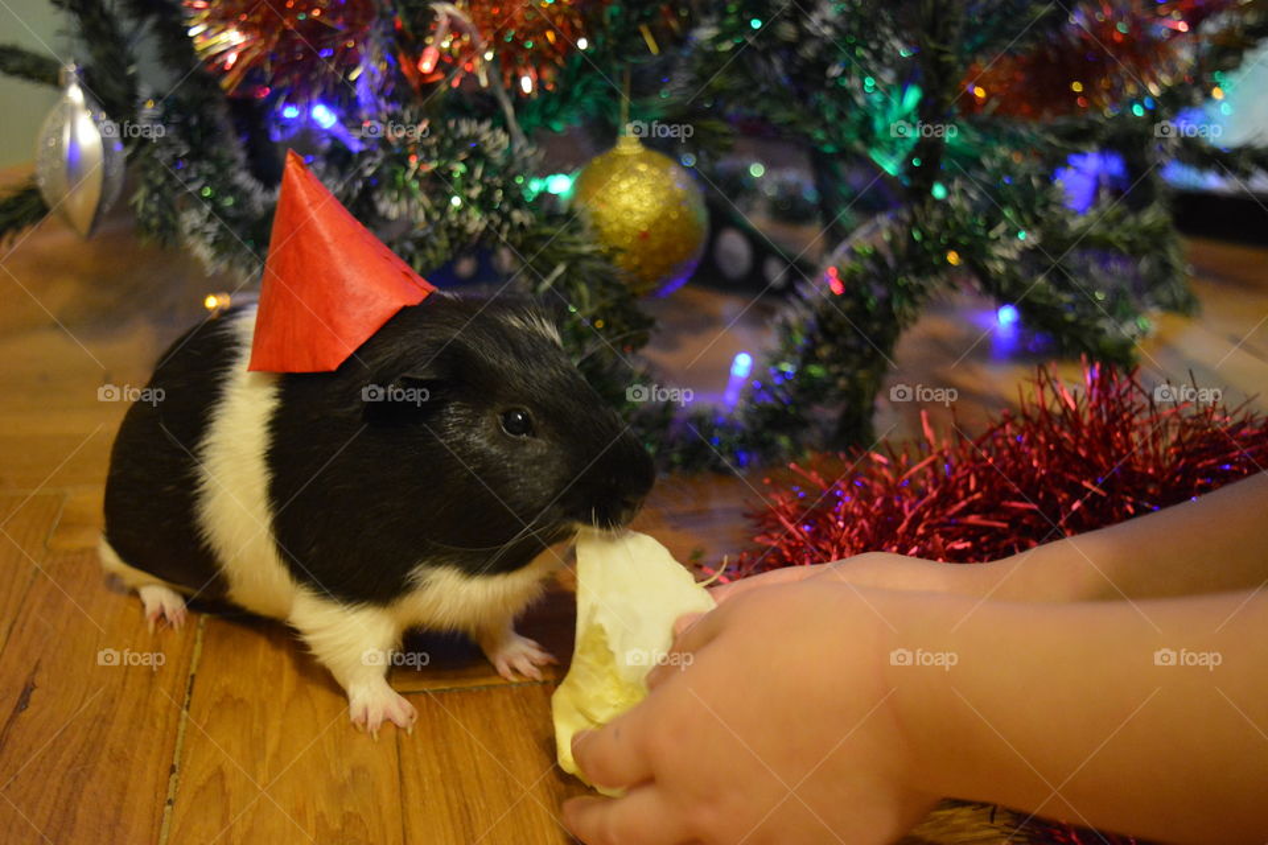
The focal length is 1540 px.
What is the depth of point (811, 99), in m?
0.73
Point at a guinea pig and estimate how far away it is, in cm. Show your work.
Position in the image: (370, 486)
Opposite edges: (108, 510), (647, 458)
Size in pixels = √((647 − 108)² + (510 − 458)²) = 542 px
Physical size ≈ 18.8 cm
Distance = focal length × physical size ÷ size in pixels = 1540 × 18.8 ÷ 542 = 53.4 cm
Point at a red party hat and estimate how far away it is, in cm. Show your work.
Position in the image: (322, 280)
Opposite edges: (301, 159), (320, 370)
Size in pixels = √((320 − 301)² + (370 − 159)²) = 212 px
Physical size ≈ 7.3 cm
Distance = focal length × physical size ÷ size in pixels = 1540 × 7.3 ÷ 212 = 53.0 cm
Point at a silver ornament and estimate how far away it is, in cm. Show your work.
Position in the image: (79, 157)
Opposite edges: (73, 65), (85, 236)
Size in pixels = √((85 − 73)² + (236 − 65)²) = 171 px
Physical size ≈ 6.7 cm
Distance = focal length × physical size ÷ size in pixels = 1540 × 6.7 ÷ 171 = 60.3 cm
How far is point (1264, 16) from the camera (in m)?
0.77
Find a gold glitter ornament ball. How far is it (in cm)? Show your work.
Position in the image: (645, 214)
Opposite edges: (609, 149), (683, 281)
Size in pixels = √((683 − 609)² + (281 − 149)²) = 151 px
Physical size ≈ 7.1 cm
Distance = focal length × physical size ÷ size in pixels = 1540 × 7.1 ÷ 151 = 72.4 cm
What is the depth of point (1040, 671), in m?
0.39
